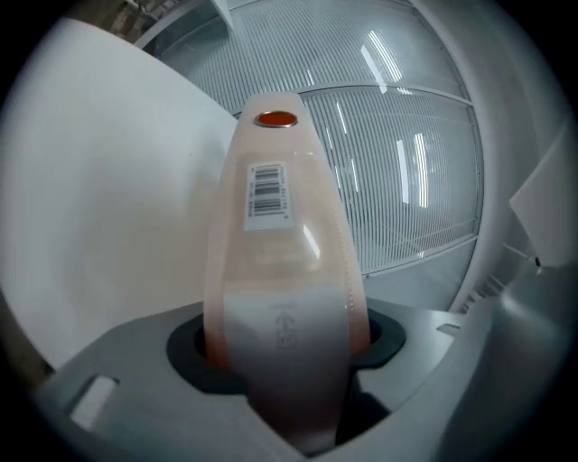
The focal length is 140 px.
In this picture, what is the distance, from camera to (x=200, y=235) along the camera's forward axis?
15.3 centimetres

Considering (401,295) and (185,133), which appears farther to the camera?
(401,295)

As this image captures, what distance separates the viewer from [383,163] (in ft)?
1.926

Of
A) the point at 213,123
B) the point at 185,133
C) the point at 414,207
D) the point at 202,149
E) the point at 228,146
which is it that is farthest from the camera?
the point at 414,207

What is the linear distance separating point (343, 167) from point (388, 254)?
612 mm

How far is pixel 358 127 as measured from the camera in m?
0.542

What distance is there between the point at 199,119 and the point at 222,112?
12.9 centimetres

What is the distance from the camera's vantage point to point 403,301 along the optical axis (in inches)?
33.75

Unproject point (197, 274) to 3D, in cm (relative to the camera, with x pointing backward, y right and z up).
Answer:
(-13.4, -10.3, -5.1)

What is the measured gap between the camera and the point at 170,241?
0.358 ft

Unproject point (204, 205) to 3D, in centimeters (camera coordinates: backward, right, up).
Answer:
(-17.0, -11.5, 3.5)

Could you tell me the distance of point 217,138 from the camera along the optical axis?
0.220m

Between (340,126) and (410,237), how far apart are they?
0.782 metres

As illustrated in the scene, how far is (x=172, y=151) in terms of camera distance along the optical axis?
0.120 metres

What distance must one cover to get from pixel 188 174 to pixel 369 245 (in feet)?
2.864

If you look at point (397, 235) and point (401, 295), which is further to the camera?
point (401, 295)

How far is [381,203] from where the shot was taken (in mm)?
656
